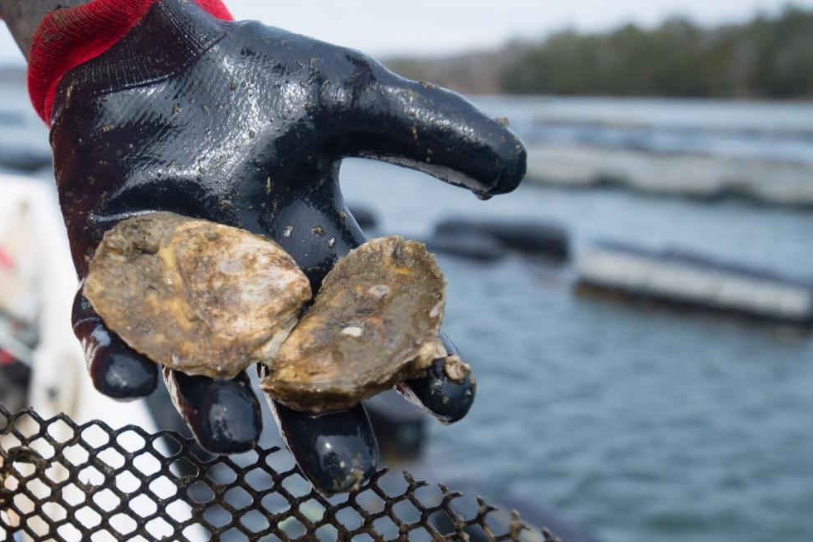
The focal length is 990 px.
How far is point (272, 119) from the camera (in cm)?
37.0
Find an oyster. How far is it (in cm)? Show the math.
Position in the image: (195, 293)
Edges: (91, 269), (299, 314)
Apparent size = sqrt((299 - 91)**2 + (314 - 269)**2) = 213 px
Physical size ~ 7.6 cm
Distance = focal length * physical size / apparent size = 990 * 7.6 / 213 = 35.3 cm
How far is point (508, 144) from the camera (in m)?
0.357
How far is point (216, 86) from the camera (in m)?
0.375
